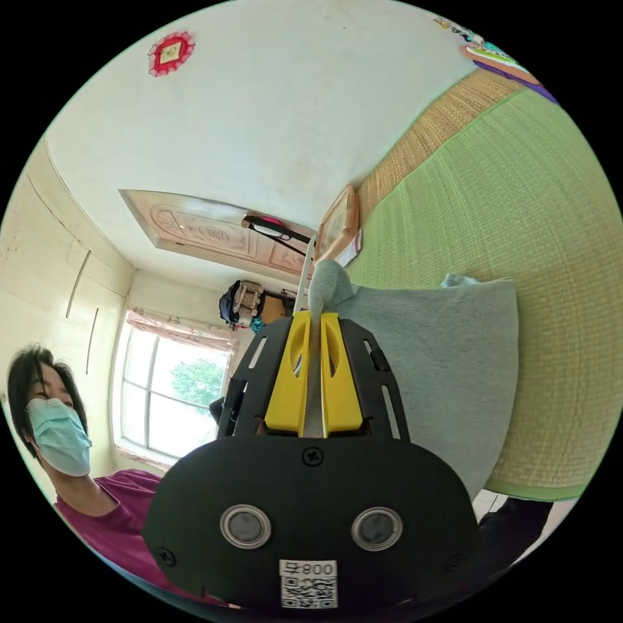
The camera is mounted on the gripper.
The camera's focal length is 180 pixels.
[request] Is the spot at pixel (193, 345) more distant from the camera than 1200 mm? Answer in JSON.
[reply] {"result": true}
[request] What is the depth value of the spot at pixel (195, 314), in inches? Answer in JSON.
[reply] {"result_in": 109.9}
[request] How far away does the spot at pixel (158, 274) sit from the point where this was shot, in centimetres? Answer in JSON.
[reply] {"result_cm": 257.6}
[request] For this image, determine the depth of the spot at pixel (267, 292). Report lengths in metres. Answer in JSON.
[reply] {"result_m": 2.686}
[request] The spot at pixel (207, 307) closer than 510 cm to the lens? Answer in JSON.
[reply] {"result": true}
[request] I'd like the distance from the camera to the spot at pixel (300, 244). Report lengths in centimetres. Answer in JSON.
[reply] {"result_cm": 132.9}
